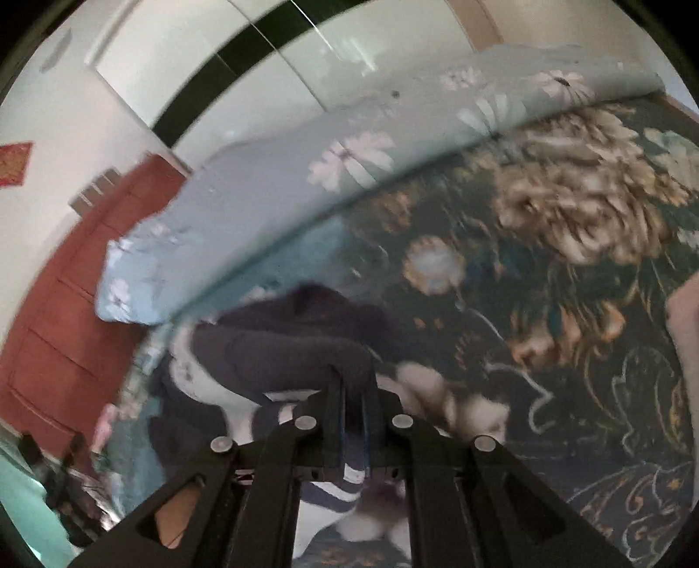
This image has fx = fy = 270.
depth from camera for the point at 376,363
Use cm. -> 25.2 cm
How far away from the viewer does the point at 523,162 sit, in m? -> 0.267 m
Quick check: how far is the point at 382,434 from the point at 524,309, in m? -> 0.178 m
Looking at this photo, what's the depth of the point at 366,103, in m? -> 0.780 m
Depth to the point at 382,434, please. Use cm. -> 7.6 cm
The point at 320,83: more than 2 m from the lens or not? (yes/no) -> No
